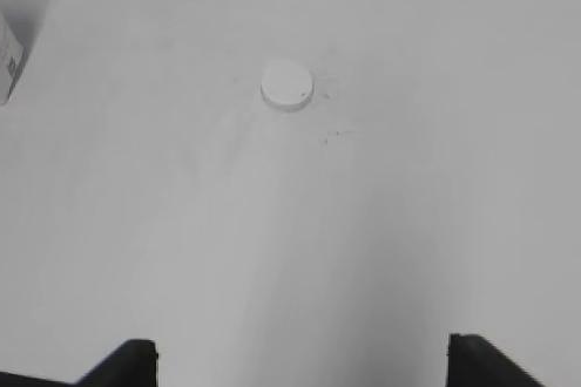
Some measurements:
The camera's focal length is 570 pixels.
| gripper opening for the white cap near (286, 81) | 38 mm |
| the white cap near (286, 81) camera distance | 421 mm |
